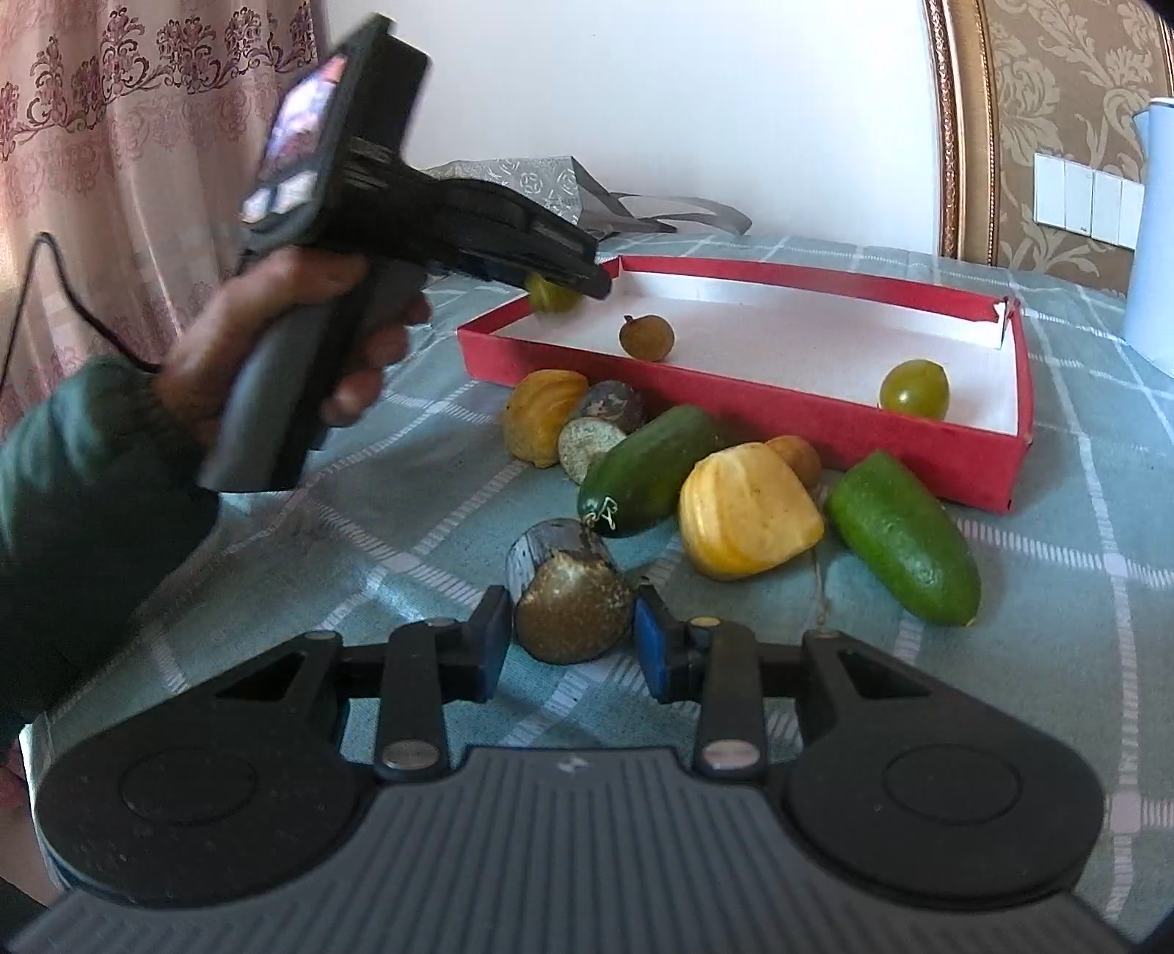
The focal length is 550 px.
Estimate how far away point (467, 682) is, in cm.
9.0
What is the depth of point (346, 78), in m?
0.14
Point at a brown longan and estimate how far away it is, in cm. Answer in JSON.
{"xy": [646, 336], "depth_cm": 30.7}
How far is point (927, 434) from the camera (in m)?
0.17
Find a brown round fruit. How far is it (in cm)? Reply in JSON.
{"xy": [574, 618], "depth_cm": 12.8}
